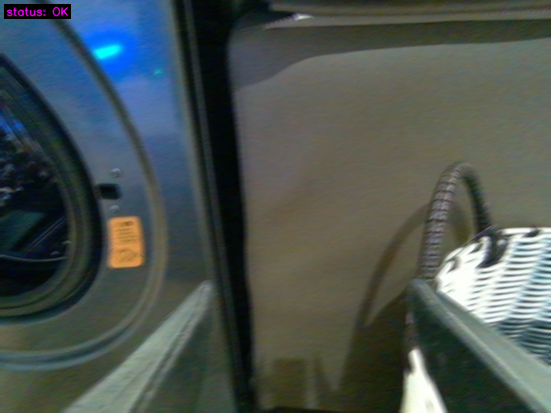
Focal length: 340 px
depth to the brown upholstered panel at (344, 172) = 28.5 centimeters
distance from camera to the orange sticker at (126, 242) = 32.2 centimeters
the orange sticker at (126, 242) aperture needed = 3.2 centimeters
